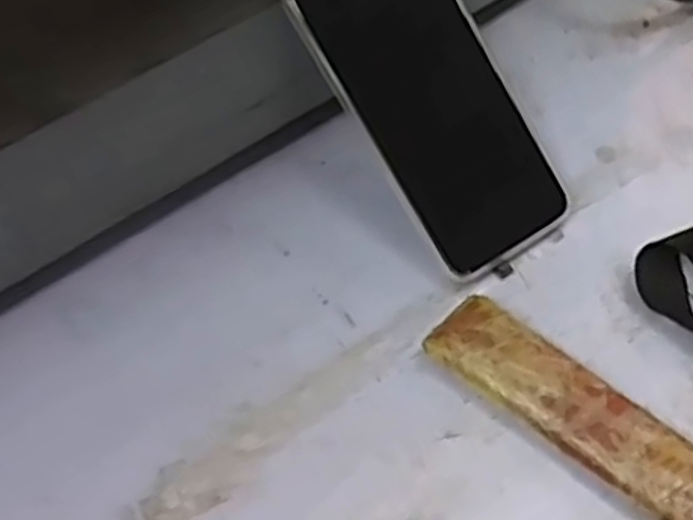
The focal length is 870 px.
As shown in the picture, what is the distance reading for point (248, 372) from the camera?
414 millimetres

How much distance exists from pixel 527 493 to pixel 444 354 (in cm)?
7.1

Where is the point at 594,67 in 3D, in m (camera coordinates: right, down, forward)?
(0.145, -0.111, 0.501)

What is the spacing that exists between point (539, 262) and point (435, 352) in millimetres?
80

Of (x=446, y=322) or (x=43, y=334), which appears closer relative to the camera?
(x=446, y=322)

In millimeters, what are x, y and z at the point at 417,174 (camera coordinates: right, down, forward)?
(36, -40, 421)

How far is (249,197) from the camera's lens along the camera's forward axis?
47.7 cm

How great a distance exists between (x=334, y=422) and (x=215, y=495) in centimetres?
6.0

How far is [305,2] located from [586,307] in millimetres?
192

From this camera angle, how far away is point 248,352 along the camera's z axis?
1.379ft

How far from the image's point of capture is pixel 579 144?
1.533ft

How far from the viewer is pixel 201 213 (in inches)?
18.80

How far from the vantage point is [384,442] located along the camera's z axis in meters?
0.38

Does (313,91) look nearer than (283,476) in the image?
No

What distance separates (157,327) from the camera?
440mm

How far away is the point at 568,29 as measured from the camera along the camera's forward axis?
521 millimetres

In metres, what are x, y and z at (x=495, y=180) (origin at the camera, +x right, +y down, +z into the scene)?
(0.075, -0.039, 0.429)

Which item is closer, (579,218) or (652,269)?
(652,269)

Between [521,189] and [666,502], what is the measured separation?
169 mm

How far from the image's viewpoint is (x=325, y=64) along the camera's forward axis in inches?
16.51

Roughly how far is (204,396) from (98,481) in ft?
0.19
